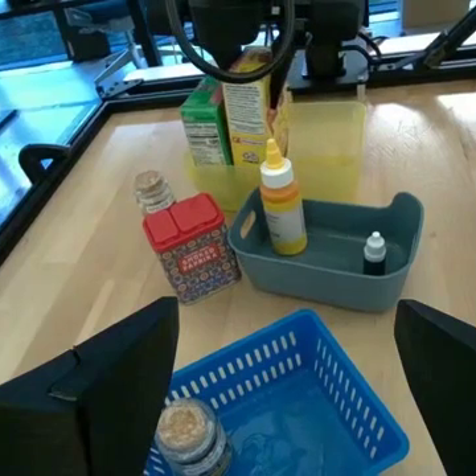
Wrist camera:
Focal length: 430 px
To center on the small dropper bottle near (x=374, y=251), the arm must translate right.
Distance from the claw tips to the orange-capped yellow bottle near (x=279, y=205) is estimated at 0.272 m.
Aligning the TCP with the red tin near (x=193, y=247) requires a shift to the left.
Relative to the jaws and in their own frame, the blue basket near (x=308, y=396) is 0.035 m to the right, 0.158 m down and 0.161 m forward.
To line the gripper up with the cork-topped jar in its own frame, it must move 0.141 m down.
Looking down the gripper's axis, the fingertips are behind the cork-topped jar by 0.103 m.
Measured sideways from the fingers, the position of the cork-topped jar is 0.046 m to the left.
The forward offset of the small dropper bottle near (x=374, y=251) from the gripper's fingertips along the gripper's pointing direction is 0.237 m.
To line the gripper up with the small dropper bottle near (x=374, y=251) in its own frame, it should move 0.096 m to the right and 0.074 m down.
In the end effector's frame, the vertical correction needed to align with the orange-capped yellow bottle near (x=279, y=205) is 0.043 m down.
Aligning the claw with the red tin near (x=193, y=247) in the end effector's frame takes 0.055 m to the left and 0.073 m down.
